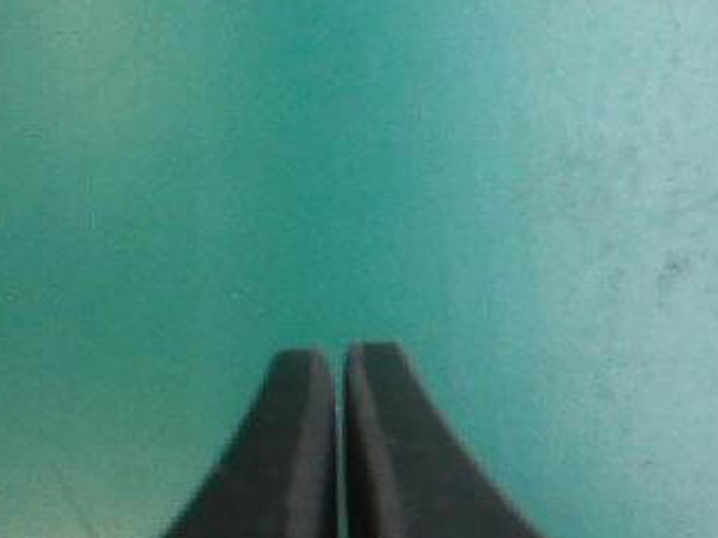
1. Find the distance between the surface at (572,404) and the surface at (554,109). (in m) Just the number.
0.076
2. How much is the distance from the surface at (223,406) to the surface at (579,79)? (in m) Just the number.
0.125
3. Need depth of the surface at (572,404) from the camera. (in m) Just the number.
0.278
4. Estimate the distance between the camera and the surface at (554,109). (in m) Just the number.
0.291
5. What distance is the surface at (694,478) from the camera at? (in m) Just the number.
0.273
